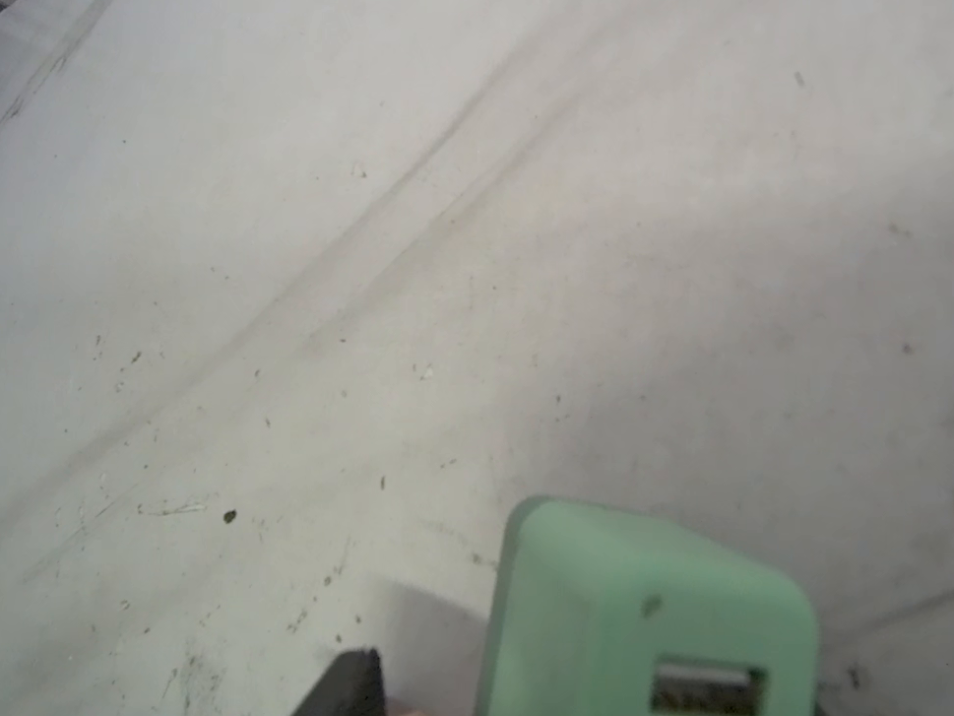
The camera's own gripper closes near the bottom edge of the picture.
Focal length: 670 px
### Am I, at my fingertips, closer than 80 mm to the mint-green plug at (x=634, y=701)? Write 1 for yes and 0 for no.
1

